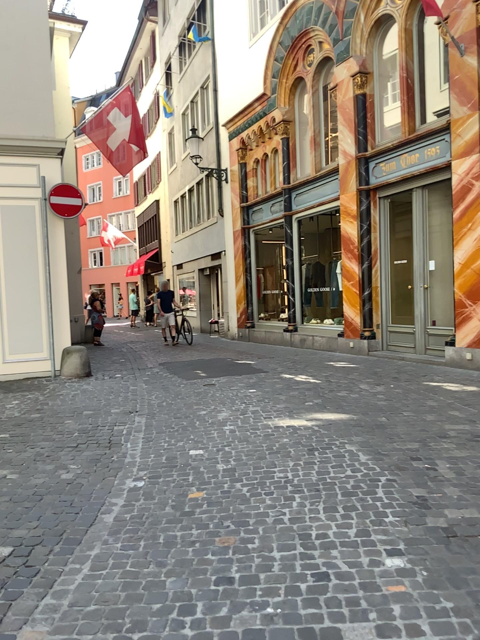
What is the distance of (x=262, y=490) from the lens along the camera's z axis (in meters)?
3.44

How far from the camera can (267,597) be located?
2.25m

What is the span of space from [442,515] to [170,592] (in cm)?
156

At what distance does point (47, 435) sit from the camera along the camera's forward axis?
4.93m

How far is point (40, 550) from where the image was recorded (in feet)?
9.25

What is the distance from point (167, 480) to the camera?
3719 mm

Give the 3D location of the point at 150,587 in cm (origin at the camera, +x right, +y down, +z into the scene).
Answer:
(-41, 122, 240)

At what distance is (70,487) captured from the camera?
3654mm

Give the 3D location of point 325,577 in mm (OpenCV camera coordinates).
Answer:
(377, 1163, 2385)

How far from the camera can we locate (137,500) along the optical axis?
11.2 feet

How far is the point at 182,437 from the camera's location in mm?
4707

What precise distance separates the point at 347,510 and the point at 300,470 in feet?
2.39

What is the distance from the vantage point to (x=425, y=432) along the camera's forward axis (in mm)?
4484

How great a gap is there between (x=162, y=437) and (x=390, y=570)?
269 centimetres

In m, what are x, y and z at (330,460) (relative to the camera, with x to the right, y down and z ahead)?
(0.66, 1.05, 3.93)
